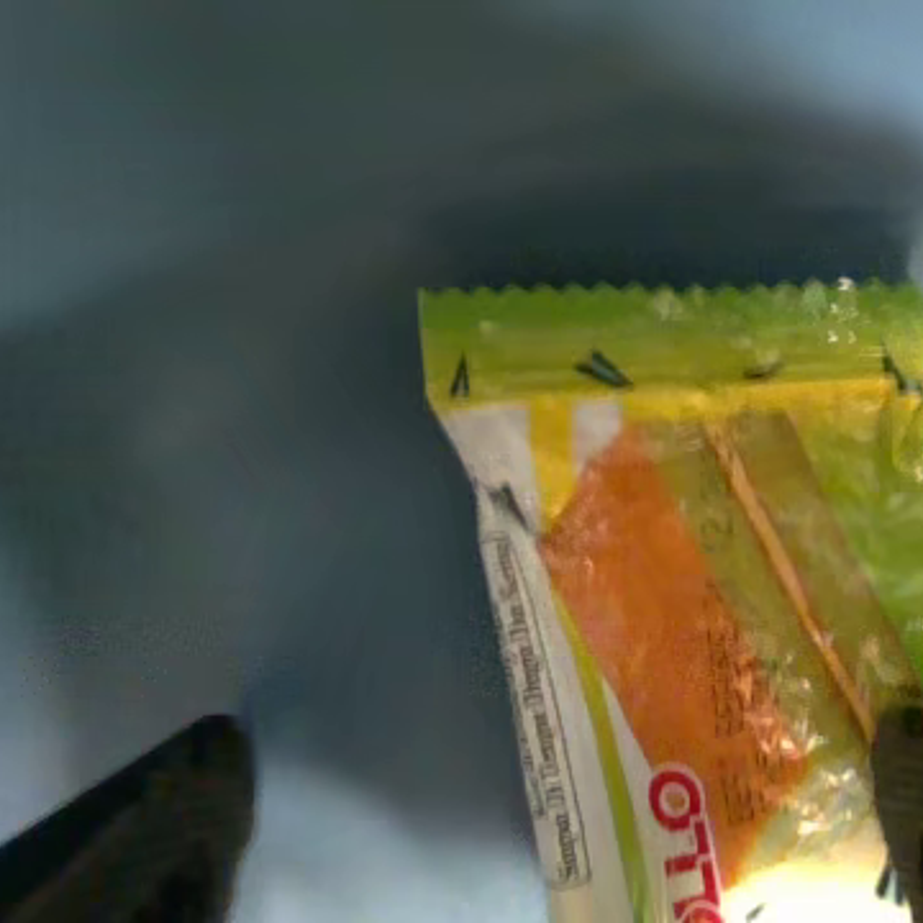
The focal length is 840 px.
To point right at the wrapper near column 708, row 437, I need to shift 1.6 cm right and 3.7 cm up.
